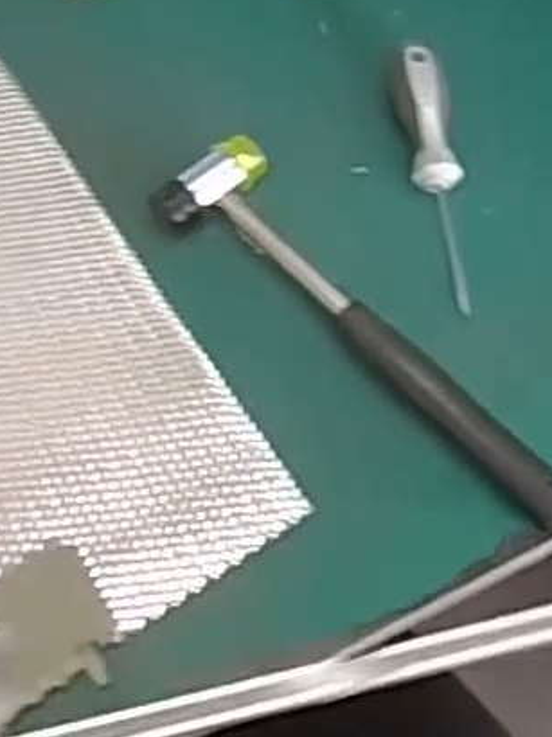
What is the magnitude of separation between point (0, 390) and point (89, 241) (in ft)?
0.279

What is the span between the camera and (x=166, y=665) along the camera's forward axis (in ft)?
1.512

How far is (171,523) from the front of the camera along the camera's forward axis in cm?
48.8

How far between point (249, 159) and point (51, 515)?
0.655 feet

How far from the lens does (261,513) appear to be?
484mm

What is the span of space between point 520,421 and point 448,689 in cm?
17.5

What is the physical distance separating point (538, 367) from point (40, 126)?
0.363 metres

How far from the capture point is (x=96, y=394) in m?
0.518

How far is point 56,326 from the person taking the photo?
0.530m

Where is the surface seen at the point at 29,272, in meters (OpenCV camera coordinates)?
(-0.123, -0.048, 0.539)

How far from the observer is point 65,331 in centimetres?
52.9

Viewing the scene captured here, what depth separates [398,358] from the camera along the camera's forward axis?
19.98 inches

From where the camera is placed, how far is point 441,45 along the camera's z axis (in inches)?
26.87

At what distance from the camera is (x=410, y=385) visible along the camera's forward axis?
0.505 m

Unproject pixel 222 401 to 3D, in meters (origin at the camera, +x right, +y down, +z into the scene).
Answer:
(-0.025, 0.015, 0.508)

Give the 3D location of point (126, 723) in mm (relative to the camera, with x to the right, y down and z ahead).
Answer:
(-43, 101, 327)

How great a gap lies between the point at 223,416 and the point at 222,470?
0.084ft

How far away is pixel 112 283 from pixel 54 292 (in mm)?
29
